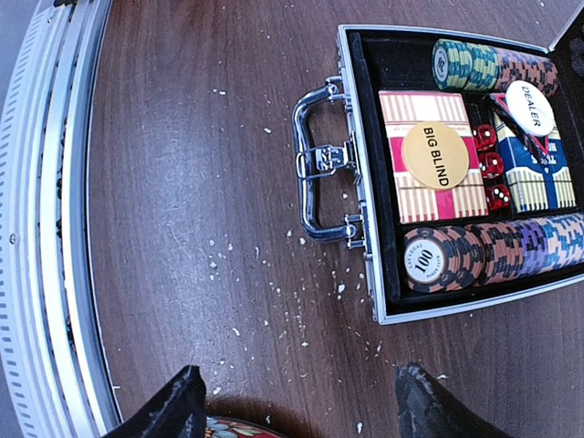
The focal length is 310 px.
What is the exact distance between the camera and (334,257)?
0.663 ft

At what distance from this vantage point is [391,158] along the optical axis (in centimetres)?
18.6

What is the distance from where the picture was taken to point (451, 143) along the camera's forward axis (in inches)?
7.15

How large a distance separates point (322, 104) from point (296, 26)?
0.278ft

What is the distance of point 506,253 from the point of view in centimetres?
15.4

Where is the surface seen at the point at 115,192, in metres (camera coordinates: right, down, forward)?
(-0.142, -0.019, 0.214)

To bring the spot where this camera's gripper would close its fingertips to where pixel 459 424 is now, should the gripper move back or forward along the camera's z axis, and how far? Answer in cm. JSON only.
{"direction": "back", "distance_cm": 3.9}

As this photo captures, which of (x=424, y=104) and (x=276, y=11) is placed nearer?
(x=424, y=104)

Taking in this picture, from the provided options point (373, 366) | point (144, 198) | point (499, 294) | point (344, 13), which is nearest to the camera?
point (499, 294)

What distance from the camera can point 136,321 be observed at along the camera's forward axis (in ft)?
0.648

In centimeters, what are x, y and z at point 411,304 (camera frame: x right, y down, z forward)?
(6.8, 5.2, 17.0)

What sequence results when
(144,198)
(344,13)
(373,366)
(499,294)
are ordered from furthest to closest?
(344,13) > (144,198) > (373,366) > (499,294)

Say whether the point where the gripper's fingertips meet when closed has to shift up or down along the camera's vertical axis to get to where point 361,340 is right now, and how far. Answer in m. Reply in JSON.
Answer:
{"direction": "down", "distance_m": 0.028}

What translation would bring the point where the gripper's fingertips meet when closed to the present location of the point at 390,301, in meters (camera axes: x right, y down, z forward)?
(0.051, -0.007, 0.073)

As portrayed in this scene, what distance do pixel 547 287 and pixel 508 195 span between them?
0.072 metres

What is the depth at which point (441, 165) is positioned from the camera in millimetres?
179

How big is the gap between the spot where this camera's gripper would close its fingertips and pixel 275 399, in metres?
0.119

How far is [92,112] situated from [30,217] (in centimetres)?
11.4

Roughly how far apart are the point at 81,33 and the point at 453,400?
1.389 feet

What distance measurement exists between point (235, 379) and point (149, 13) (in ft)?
1.129

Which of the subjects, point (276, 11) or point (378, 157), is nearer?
point (378, 157)

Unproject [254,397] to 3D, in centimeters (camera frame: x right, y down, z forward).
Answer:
(-2.9, 12.4, 18.7)

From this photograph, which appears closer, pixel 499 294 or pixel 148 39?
pixel 499 294

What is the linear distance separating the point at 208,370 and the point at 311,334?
0.077 m

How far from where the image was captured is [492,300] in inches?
6.36

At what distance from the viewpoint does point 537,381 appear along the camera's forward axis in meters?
0.178

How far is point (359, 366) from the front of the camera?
0.189 metres
